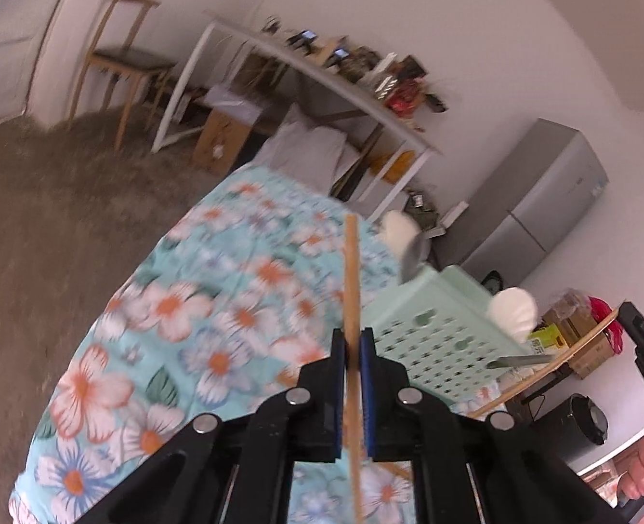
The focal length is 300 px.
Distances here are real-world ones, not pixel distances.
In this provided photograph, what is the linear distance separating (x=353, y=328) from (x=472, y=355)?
22.4 cm

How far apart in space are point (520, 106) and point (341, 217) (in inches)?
93.36

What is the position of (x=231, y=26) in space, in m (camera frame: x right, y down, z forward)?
(-0.388, -0.940, 0.868)

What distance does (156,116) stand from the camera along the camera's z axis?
143.1 centimetres

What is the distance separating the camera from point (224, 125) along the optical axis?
1240mm

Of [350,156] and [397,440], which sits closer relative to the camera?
[397,440]

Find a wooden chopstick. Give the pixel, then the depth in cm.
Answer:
(351, 281), 11.2 cm

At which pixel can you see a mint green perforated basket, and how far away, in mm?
[438,343], 267 mm

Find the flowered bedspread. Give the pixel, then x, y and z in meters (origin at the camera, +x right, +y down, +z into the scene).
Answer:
(193, 309), at (-0.105, 0.038, 0.223)

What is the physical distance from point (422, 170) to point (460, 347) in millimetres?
2197

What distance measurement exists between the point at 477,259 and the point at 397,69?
4.762ft

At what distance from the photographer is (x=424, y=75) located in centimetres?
162.6

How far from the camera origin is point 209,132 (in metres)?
1.255

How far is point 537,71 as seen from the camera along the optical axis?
5.188 feet

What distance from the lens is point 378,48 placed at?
1.765m

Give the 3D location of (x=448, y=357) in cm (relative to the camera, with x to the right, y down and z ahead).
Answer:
(13.0, 9.9, 27.5)

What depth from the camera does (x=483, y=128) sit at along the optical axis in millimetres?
1952

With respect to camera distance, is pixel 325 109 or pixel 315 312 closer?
pixel 315 312

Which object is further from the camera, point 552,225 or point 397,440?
point 552,225

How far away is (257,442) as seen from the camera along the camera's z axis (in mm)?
60
